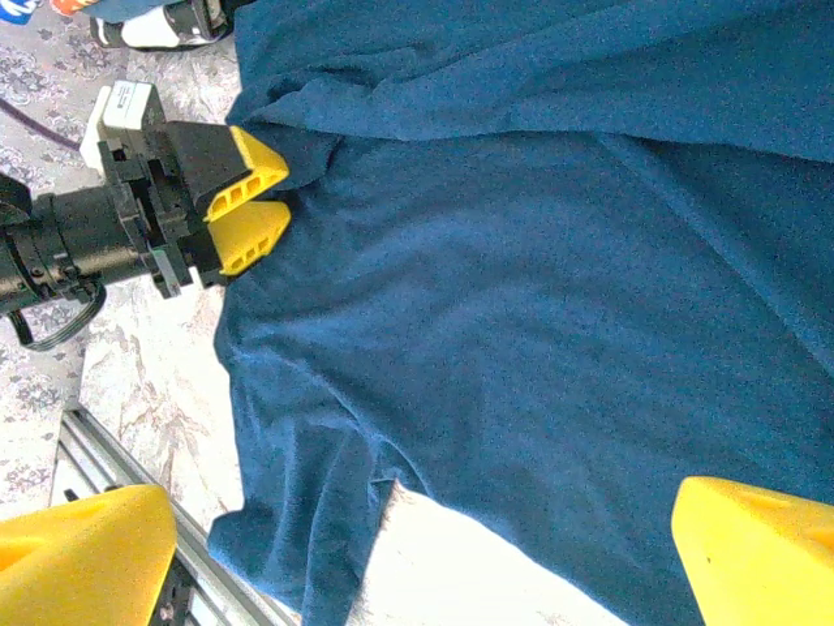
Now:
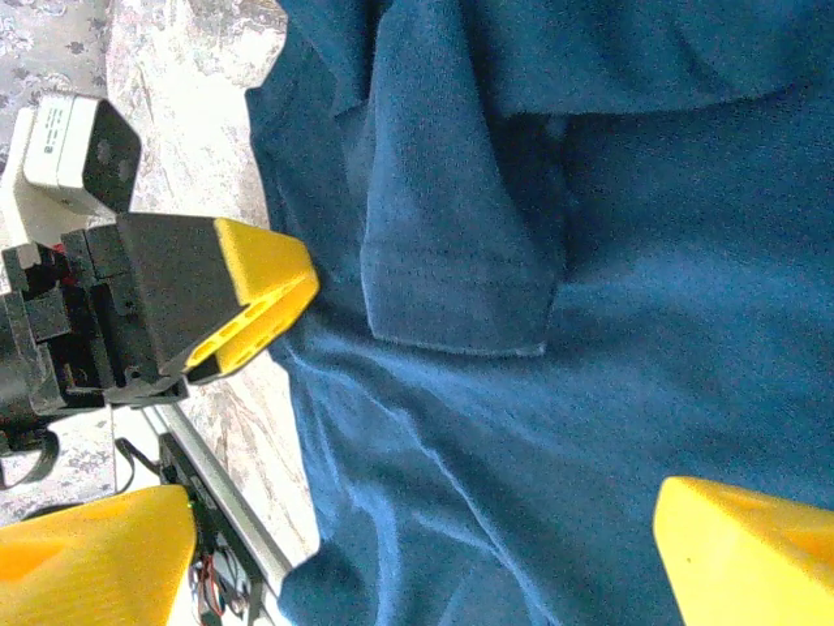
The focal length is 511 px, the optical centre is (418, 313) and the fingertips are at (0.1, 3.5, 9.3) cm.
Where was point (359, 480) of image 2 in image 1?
[274, 422]
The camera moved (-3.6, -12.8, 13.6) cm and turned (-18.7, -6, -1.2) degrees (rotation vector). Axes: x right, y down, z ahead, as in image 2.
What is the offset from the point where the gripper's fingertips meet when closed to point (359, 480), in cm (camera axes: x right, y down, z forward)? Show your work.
Same point in image 1: (274, 422)
Lens distortion: small
Without the rotation = (274, 422) rotated by (18.7, 6, 1.2) degrees = (332, 250)
Shift in y = 250 - 480 = -230 px
Pixels from centre = 250 - 313 = -63 px
Depth = (focal length * move down - pixels from centre * move ahead) / shift = (511 * (-12.8) - (-63) * 13.6) / (-230) = (-6540.8 - (-856.8)) / (-230) = -5684 / (-230) = 24.7 cm
Right of the camera = (x - centre x) * depth / focal length = (359 - 418) * 24.7 / 511 = -2.9 cm
Down from the camera = (y - centre y) * depth / focal length = (480 - 313) * 24.7 / 511 = 8.1 cm
From the fingertips = (right, down, depth) - fingertips = (-2.9, 8.1, 24.7) - (0.1, 3.5, 9.3) = (-3.0, 4.6, 15.4) cm
Is that point where the fingertips would close? no
